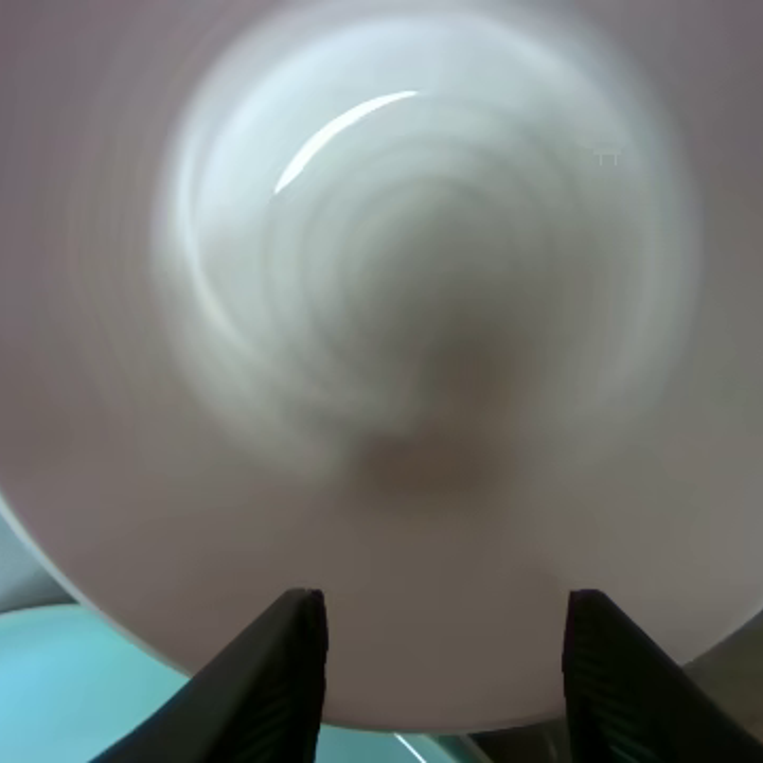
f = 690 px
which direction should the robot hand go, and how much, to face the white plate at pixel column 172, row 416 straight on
Left: 51 mm and up: 8 mm.
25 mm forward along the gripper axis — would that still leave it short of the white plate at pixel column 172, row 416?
Yes.
